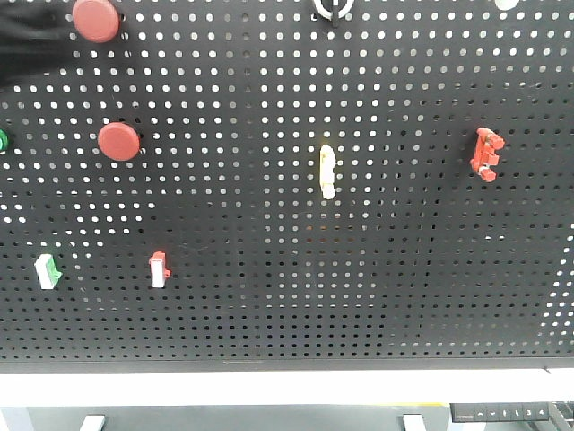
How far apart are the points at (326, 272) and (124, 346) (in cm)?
28.6
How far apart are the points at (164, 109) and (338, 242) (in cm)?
23.8
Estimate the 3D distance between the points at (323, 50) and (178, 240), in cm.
25.8
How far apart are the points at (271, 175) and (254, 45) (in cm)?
13.2
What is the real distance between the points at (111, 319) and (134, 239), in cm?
12.6
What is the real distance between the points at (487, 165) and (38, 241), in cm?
49.2
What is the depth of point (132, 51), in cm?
41.5
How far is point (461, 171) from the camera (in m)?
0.478
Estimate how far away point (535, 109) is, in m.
0.447
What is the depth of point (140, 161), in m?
0.461
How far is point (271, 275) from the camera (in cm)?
53.0
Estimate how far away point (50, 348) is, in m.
0.580
